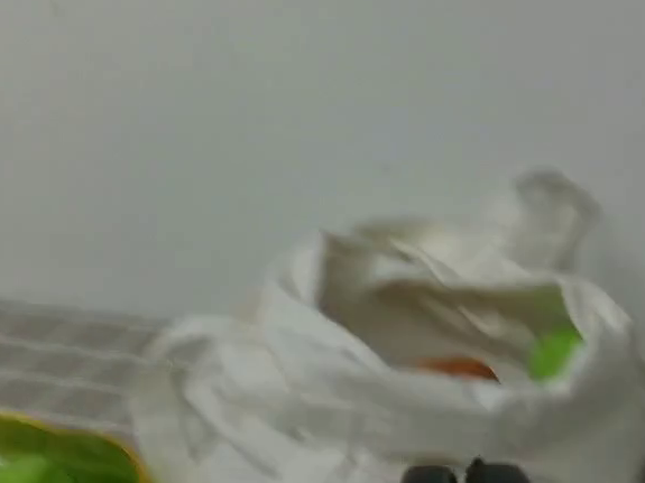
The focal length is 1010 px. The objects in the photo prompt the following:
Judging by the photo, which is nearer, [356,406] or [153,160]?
[356,406]

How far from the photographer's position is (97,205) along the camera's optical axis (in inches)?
26.88

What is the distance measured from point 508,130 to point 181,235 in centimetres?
23.2

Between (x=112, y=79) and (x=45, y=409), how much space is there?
0.656 feet

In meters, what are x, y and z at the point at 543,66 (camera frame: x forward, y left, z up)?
(0.539, -0.118, 0.094)

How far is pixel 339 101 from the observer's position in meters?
0.589

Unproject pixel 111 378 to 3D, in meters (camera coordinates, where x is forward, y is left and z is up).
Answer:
(0.621, 0.126, -0.082)

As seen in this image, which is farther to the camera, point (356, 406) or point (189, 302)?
point (189, 302)

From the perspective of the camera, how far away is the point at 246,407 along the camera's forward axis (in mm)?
480

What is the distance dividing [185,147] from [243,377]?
8.12 inches

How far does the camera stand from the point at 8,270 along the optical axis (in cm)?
73.6

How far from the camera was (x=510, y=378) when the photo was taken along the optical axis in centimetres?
53.6

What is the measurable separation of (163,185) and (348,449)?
0.279m

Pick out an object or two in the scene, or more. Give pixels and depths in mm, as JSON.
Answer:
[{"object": "bag", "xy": [319, 416], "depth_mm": 439}]

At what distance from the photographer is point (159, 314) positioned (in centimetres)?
71.0

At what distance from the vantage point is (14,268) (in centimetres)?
73.3

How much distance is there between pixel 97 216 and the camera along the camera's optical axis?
0.687 metres
